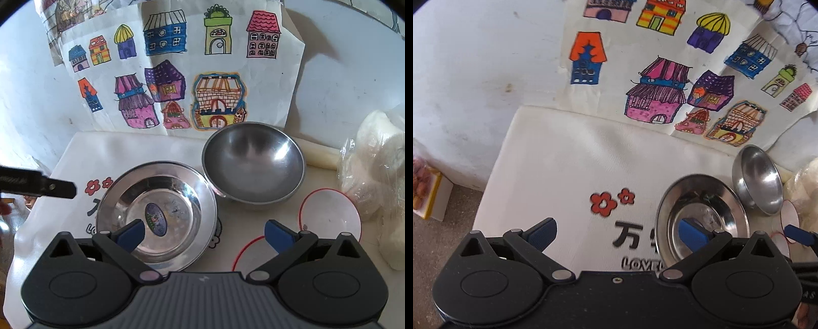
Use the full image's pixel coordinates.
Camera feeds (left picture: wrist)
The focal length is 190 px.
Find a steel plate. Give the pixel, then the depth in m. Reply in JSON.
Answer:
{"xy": [157, 210], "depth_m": 0.241}

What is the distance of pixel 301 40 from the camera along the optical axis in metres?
0.15

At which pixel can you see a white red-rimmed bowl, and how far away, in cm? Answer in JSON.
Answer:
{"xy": [329, 215], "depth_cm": 20.4}

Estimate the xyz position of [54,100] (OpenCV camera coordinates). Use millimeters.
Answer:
(-345, -174, 304)

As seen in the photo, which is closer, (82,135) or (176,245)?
(176,245)

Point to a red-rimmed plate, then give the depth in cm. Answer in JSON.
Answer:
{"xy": [253, 256], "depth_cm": 17.2}

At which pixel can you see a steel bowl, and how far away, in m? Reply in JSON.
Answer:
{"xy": [253, 164], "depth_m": 0.234}

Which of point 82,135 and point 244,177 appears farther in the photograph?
point 82,135

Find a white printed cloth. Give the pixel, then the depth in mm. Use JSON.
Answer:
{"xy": [83, 162], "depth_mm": 308}

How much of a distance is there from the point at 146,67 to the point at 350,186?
31.0cm

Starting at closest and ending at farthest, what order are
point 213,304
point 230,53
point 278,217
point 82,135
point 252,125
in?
point 213,304
point 230,53
point 278,217
point 252,125
point 82,135

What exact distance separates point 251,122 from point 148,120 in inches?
6.89

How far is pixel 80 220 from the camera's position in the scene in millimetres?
238

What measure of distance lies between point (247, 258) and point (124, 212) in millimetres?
170

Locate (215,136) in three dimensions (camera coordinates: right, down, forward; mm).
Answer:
(15, -50, 239)

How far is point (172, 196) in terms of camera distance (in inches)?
9.84

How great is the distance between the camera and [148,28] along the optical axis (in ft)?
0.56

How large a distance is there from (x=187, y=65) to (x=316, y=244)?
237 mm

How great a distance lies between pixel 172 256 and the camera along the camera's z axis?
199 millimetres

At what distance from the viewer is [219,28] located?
0.16m

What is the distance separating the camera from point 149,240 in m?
0.22

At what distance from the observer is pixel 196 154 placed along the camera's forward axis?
0.29 metres
